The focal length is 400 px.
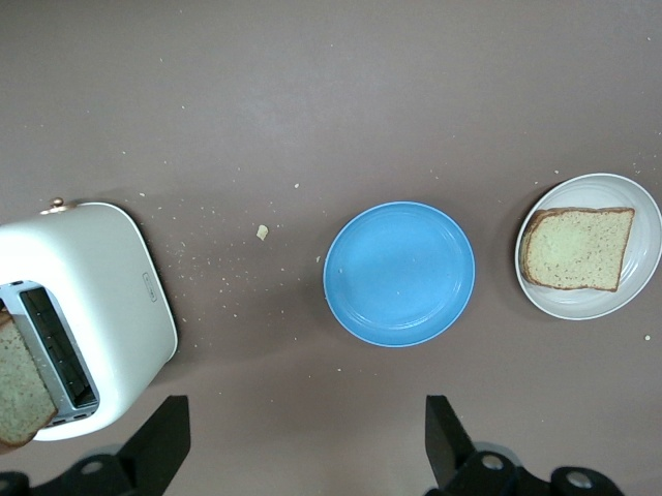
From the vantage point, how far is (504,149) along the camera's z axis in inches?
20.03

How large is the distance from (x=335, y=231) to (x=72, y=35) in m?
0.384

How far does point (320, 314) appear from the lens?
0.555 m

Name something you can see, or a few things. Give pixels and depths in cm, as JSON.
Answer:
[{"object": "white toaster", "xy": [93, 279], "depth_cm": 39.1}, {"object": "empty blue plate", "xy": [399, 273], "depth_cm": 53.9}, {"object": "beige plate", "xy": [641, 207], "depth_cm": 51.6}]

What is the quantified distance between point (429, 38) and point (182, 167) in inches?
13.37

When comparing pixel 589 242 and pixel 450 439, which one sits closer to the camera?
pixel 450 439

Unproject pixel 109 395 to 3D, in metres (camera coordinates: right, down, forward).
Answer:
(-0.224, 0.142, 0.395)

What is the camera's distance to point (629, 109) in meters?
0.502

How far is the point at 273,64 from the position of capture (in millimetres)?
475

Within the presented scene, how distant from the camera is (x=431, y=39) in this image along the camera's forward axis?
47.5 centimetres

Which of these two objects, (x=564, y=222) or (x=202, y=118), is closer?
(x=202, y=118)

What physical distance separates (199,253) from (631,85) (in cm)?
58.8

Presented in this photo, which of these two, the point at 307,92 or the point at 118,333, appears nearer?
the point at 118,333

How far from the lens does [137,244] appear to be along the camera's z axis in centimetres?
49.1

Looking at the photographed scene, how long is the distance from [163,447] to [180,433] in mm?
15

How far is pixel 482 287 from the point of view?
55.4 centimetres

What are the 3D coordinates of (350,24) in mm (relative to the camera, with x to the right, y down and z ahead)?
(19, -268, 468)

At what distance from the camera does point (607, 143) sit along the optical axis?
0.511m
